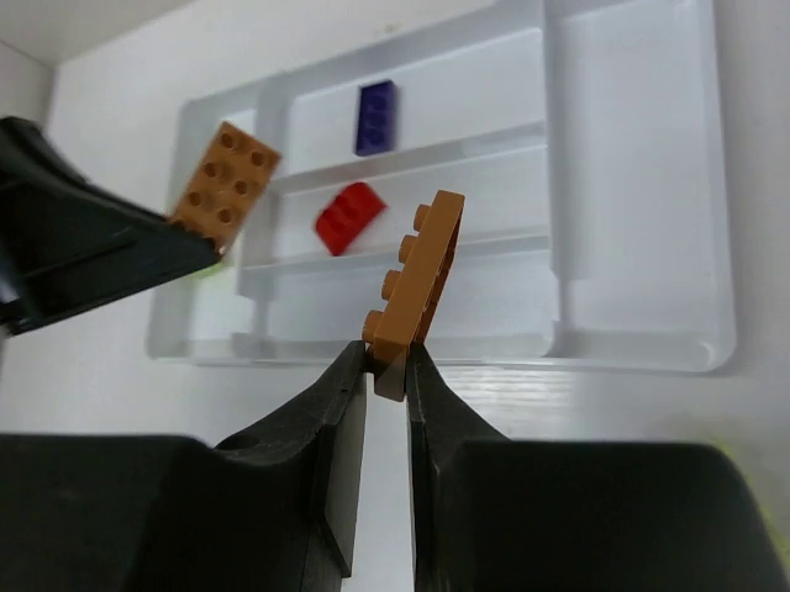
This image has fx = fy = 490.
how wide would u say the red brick at (349, 216) is
[m]
0.038 meters

Quick one: depth of the dark blue brick at (377, 117)? [m]
0.415 meters

I need the actual distance from the red brick at (349, 216) to the dark blue brick at (377, 117), not the on-screen one. [m]
0.090 meters

What's the distance to the red brick at (349, 216) from the camera position? [m]
0.403 meters

